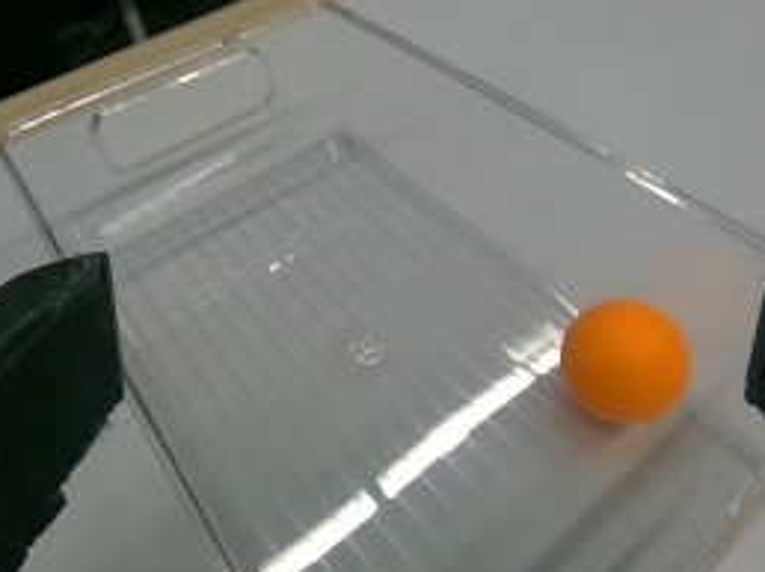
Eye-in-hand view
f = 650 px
Input: open gripper how much for the orange ball @ (624, 348)? [m] Digits only.
Output: 0.039
Input: Checking: how far is the tray @ (366, 226) from my camera right now? [m] Digits only.
Output: 0.307
Input: From the camera, how far is the orange ball @ (624, 348)? [m] Digits only.
Output: 0.199
Input: Work out how far the orange ball @ (624, 348) is from the tray @ (366, 226). [m] Digits only.
Output: 0.141
